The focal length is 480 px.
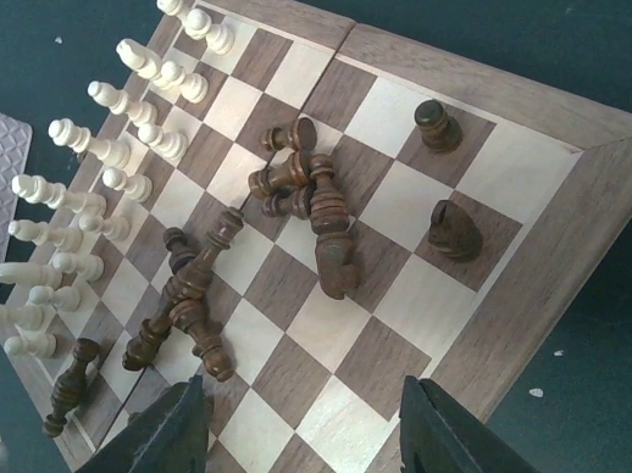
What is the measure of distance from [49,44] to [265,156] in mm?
312

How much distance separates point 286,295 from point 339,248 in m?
0.039

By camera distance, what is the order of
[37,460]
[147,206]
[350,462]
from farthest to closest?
[37,460]
[147,206]
[350,462]

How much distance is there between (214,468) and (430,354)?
11.6 cm

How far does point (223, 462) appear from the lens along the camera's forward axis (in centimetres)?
21.8

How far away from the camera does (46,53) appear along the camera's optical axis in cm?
42.1

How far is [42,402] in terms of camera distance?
28.5 cm

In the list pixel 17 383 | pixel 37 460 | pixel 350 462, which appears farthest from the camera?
pixel 17 383

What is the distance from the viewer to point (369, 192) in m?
0.213

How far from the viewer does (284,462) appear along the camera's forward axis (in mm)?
204

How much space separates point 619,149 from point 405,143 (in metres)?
0.078

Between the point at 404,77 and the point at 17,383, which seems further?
the point at 17,383

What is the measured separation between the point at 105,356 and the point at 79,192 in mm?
116

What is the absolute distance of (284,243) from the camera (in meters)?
0.227

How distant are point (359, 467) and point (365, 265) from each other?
82mm

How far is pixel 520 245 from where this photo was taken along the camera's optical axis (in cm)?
18.0

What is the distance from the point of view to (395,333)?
19.5 centimetres

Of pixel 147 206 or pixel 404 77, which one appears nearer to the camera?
pixel 404 77

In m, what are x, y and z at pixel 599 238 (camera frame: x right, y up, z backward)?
(0.098, -0.001, -0.169)

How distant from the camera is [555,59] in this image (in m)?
0.213

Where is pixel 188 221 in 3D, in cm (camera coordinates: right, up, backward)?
(-7.0, 0.8, -25.9)

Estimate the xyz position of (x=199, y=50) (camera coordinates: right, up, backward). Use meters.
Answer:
(-0.071, 0.112, -0.285)

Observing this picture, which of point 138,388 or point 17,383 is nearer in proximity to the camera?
point 138,388
